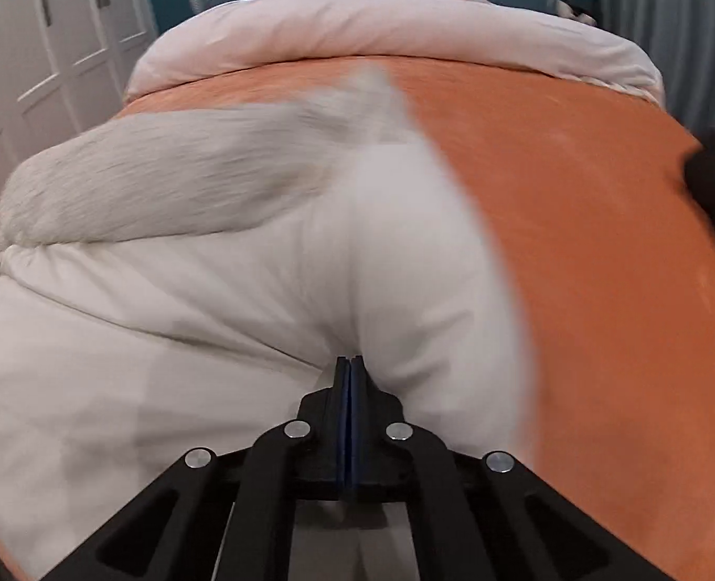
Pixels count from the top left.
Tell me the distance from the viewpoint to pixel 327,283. 0.153 metres
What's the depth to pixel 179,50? 0.657 metres
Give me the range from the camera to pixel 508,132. 0.342 metres
